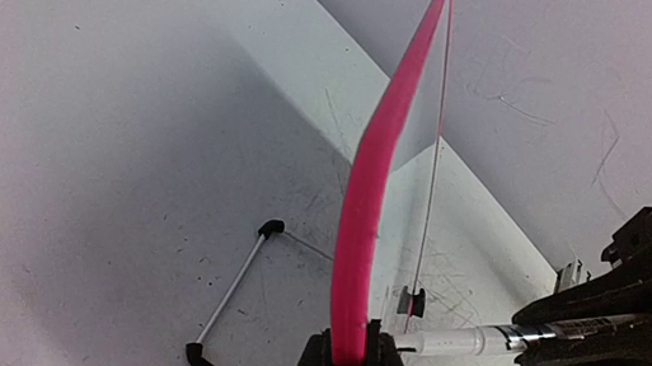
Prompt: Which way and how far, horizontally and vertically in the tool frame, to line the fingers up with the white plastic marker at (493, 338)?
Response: right 4.4 centimeters / down 2.4 centimeters

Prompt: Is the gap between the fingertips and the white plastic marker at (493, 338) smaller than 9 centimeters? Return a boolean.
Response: true

